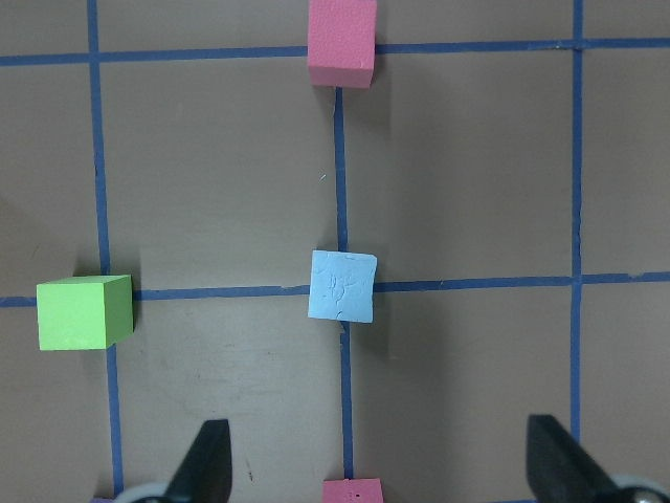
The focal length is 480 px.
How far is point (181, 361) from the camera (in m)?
0.506
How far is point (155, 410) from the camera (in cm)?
50.9
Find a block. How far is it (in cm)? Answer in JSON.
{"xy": [340, 37], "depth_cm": 44.5}
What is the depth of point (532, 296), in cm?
50.6
